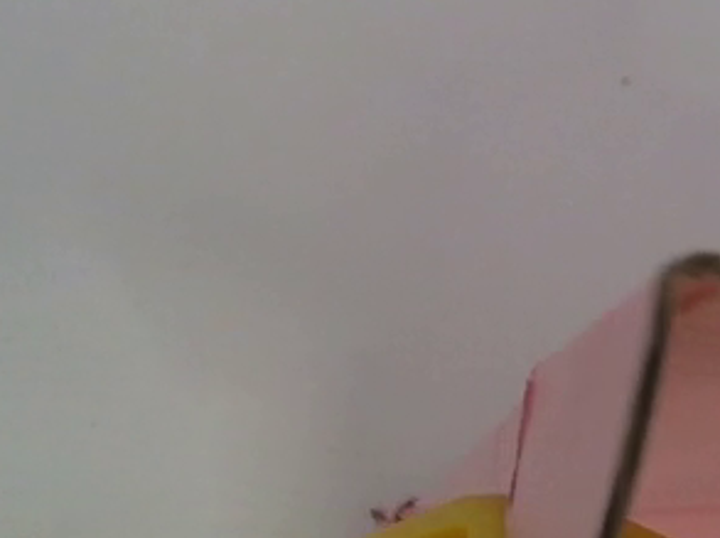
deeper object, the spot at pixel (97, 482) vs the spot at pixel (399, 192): The spot at pixel (399, 192)
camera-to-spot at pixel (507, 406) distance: 9 inches
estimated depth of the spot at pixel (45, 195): 9 inches
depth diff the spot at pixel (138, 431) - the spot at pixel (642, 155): -2 inches
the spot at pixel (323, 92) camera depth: 10 inches
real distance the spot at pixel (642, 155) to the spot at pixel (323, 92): 4 inches
